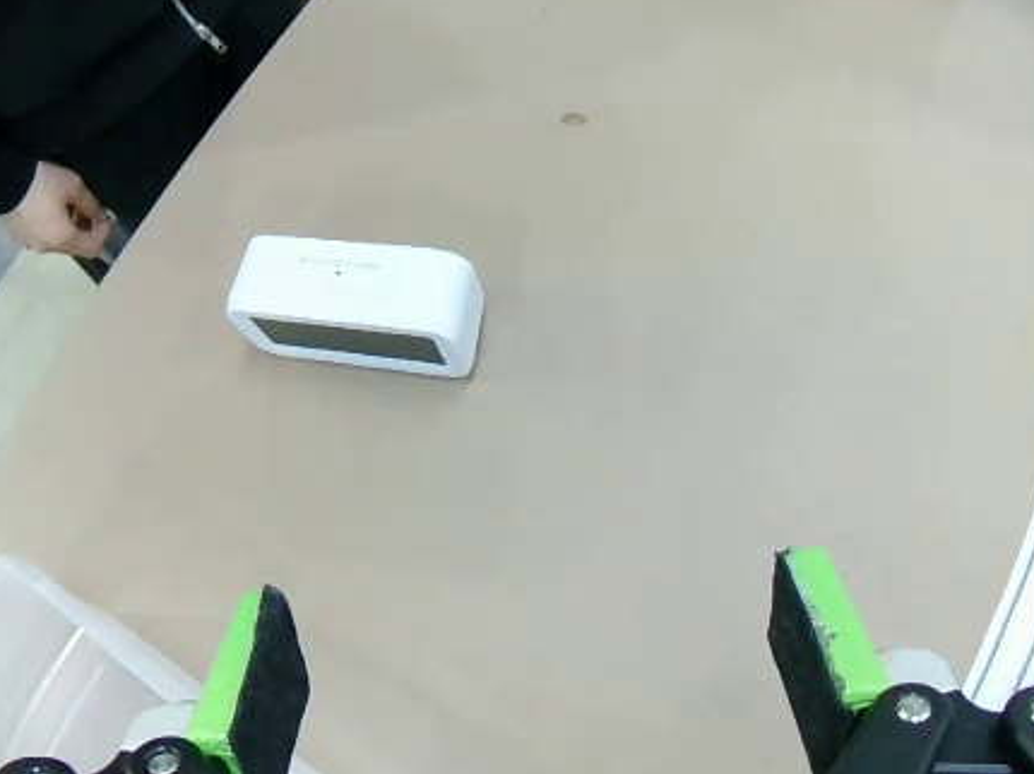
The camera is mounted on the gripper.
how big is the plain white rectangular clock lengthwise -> It comes to about 139 millimeters.
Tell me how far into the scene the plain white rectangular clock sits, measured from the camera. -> Maybe 450 millimeters.
